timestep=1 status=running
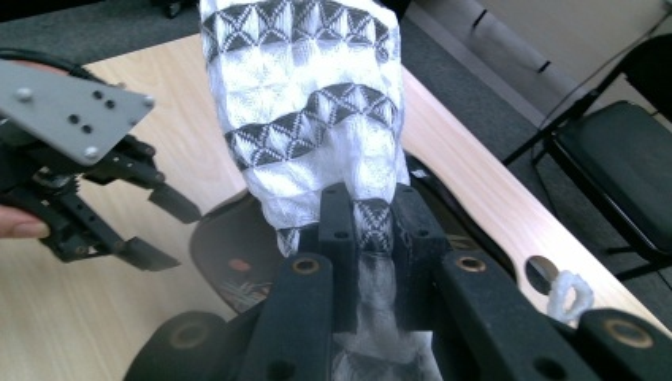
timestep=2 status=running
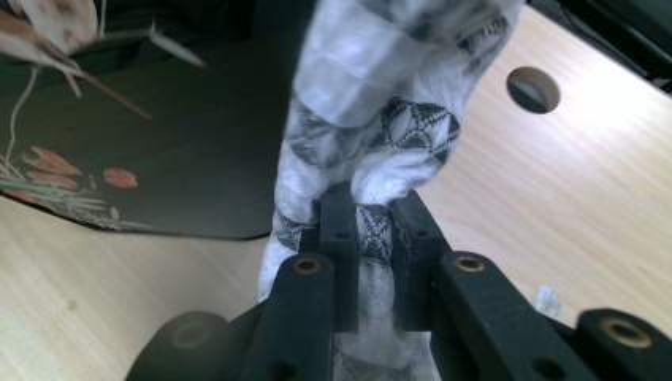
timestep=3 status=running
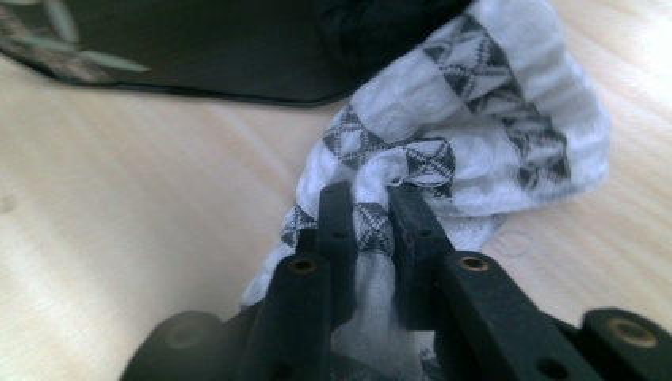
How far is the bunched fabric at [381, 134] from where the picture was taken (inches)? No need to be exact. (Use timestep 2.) About 4in.
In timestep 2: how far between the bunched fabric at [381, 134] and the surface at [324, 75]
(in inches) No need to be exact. About 1in.
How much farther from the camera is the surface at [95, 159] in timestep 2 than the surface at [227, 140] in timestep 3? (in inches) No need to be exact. 1in.
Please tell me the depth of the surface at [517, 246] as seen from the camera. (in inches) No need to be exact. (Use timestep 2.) About 10in.
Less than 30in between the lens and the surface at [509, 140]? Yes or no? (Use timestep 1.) No.
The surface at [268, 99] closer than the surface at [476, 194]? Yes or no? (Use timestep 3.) No.
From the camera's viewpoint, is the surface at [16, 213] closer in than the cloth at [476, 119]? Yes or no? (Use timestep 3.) No.
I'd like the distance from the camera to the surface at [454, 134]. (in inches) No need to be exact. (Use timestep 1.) About 20in.
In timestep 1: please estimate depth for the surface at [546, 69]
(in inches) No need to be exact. About 64in.
